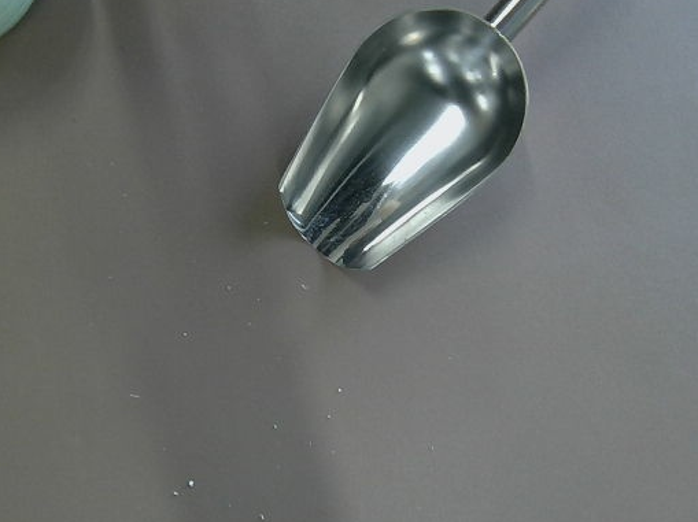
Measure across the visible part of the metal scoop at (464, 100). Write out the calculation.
Real size ≈ 9.2 cm
Opposite edges: (387, 23), (512, 148)
Apparent size = √((512 - 387)² + (148 - 23)²) = 177 px
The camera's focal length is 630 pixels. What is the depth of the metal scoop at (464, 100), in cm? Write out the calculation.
Distance = focal length × real size / apparent size = 630 × 9.2 / 177 = 32.7 cm
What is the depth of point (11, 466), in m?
0.378
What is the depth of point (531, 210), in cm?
35.8
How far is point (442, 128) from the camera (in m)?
0.336
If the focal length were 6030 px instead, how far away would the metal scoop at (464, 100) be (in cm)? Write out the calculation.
Distance = focal length × real size / apparent size = 6030 × 9.2 / 177 = 313.4 cm
